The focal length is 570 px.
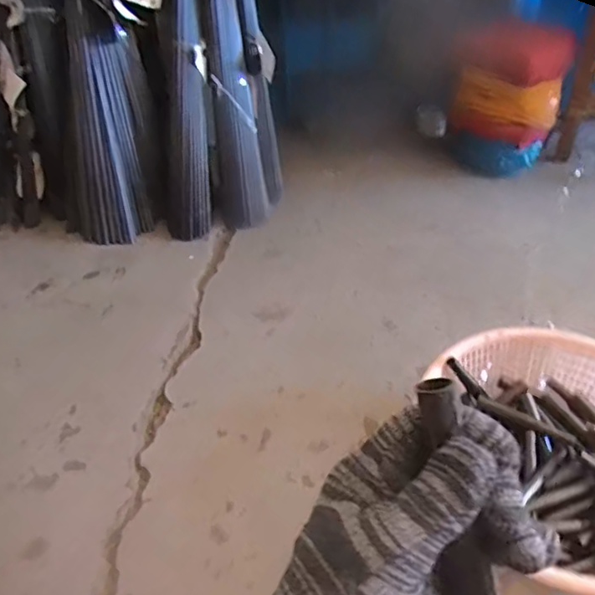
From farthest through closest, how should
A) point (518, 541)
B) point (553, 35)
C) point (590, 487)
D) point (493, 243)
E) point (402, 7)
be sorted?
1. point (402, 7)
2. point (553, 35)
3. point (493, 243)
4. point (590, 487)
5. point (518, 541)

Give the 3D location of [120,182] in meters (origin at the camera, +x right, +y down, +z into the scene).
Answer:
(-0.417, -0.271, 1.334)

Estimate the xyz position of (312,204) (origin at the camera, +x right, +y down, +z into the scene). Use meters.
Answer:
(0.038, -0.236, 1.441)

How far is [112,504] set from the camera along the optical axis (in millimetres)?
860

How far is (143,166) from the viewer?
1339 mm

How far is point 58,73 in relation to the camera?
129.0cm

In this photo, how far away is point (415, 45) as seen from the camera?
5.393 ft

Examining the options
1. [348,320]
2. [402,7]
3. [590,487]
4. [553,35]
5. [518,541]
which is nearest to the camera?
[518,541]

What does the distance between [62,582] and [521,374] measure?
2.525 ft

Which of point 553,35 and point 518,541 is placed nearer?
point 518,541

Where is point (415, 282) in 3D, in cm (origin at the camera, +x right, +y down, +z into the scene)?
(25.0, -3.2, 120.5)

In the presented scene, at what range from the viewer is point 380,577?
0.687ft

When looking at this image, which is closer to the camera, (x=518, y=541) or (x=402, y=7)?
(x=518, y=541)

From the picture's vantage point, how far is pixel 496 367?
974 mm

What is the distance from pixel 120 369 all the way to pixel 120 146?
56.0 centimetres

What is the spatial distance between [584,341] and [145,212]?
38.00 inches

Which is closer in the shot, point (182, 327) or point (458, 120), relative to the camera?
point (182, 327)

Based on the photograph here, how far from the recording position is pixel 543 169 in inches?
59.00

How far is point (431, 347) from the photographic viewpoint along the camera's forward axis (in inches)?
41.99

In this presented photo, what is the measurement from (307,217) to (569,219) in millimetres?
610

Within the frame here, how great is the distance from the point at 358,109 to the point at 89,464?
1.32 metres

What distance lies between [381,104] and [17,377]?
1272 millimetres

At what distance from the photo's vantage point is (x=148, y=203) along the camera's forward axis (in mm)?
1340
